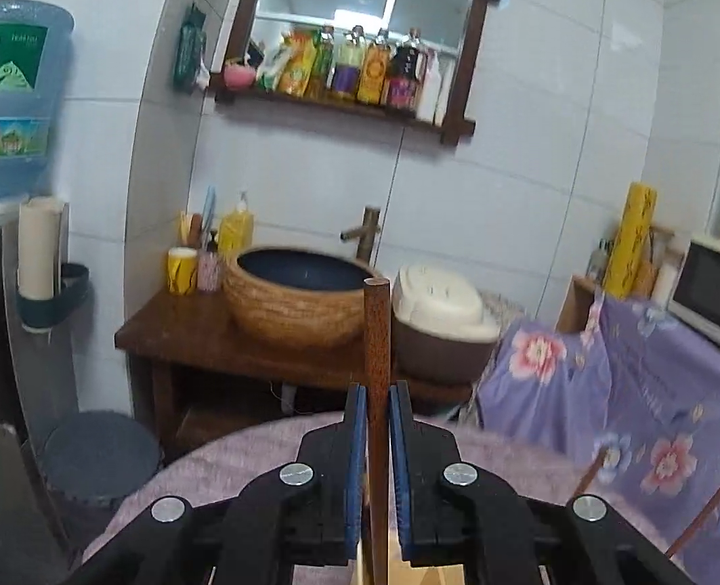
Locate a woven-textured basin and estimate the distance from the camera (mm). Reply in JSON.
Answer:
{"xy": [297, 302], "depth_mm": 813}

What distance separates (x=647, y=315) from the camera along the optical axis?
3.044ft

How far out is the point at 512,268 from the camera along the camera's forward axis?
129.0cm

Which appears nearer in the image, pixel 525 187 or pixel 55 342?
pixel 55 342

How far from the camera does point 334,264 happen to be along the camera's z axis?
1.115 meters

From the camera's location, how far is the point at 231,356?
0.810 m

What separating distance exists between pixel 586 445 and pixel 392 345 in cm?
57.1

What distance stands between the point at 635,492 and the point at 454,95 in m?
1.158

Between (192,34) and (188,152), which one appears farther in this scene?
(188,152)

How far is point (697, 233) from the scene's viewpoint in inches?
33.76

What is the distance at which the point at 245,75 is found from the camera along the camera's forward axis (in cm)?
96.0

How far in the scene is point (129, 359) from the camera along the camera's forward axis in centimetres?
87.1

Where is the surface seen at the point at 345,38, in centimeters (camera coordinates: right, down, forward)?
(-4.5, -69.2, 98.2)

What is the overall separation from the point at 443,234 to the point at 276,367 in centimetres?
68.1

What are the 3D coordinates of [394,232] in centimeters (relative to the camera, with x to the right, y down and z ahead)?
(10.2, -17.8, 122.6)

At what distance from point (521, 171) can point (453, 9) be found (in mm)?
552

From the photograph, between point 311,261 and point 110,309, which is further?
point 311,261

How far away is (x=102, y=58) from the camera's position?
25.33 inches
